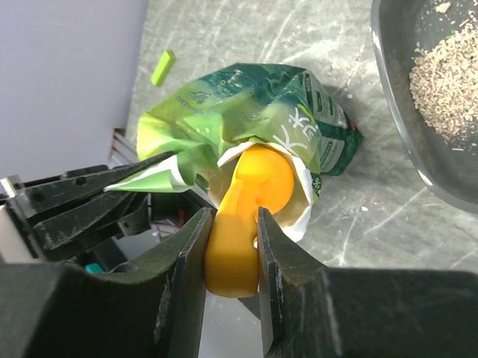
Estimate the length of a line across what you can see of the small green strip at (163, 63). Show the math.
Real size: about 8.1 cm
Edge pixels: (153, 84), (171, 51)
Apparent size = sqrt((171 - 153)^2 + (84 - 51)^2) = 38 px
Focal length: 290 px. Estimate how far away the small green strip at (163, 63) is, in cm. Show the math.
Distance from the camera = focal length * real size / apparent size = 290 * 8.1 / 38 = 61.8 cm
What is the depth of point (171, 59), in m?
0.59
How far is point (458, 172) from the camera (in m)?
0.29
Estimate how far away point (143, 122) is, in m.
0.30
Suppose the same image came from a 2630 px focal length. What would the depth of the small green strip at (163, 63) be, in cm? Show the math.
Distance from the camera = focal length * real size / apparent size = 2630 * 8.1 / 38 = 560.6 cm
